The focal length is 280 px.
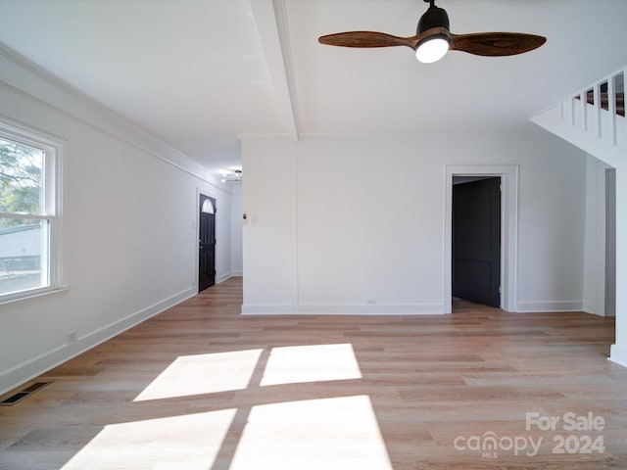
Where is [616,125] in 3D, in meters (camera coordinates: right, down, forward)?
(2.93, -1.05, 2.74)

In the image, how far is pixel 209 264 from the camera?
6.76 metres

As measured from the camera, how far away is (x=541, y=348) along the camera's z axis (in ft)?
10.1

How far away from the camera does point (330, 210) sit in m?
4.41

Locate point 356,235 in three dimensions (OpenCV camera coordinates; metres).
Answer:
(0.66, 0.01, 4.40)

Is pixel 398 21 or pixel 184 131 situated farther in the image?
pixel 184 131

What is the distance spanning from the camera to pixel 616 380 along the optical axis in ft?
7.82

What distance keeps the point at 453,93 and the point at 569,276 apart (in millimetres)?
3606

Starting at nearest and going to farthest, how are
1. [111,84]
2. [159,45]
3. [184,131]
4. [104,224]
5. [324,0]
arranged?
[324,0] < [159,45] < [111,84] < [104,224] < [184,131]

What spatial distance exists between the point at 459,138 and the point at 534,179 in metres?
1.36

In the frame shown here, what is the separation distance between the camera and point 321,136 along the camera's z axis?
441 cm

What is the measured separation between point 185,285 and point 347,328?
343cm

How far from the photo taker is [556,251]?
4449 millimetres

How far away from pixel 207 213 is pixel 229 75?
14.5 feet

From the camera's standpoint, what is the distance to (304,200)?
441 centimetres

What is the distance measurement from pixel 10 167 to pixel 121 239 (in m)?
1.41

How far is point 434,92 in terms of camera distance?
9.97 feet

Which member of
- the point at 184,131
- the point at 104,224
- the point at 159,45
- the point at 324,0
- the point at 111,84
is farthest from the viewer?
the point at 184,131

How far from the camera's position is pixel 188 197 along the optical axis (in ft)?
18.3

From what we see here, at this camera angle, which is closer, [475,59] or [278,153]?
[475,59]

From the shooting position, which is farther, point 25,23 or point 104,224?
point 104,224

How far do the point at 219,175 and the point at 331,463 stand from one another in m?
6.86

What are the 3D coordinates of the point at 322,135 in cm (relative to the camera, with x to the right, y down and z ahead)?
(14, -155, 441)
